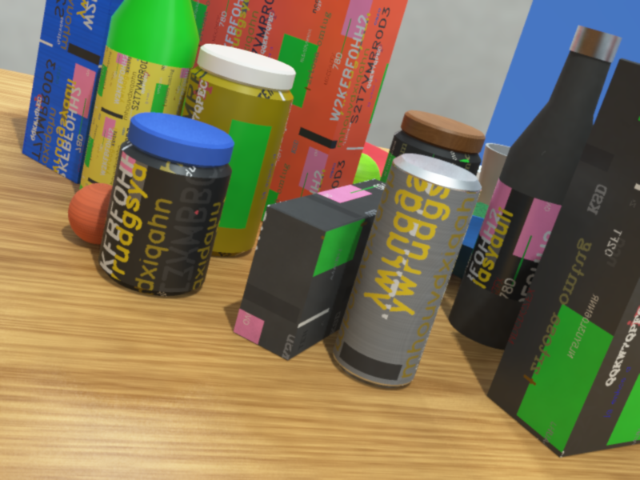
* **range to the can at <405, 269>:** 0.445 meters.
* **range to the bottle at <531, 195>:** 0.544 meters.
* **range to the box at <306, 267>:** 0.455 meters.
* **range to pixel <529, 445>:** 0.458 meters.
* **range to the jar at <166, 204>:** 0.479 meters.
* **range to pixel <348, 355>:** 0.472 meters.
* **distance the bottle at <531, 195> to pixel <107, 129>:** 0.311 meters.
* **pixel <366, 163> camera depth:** 0.806 meters.
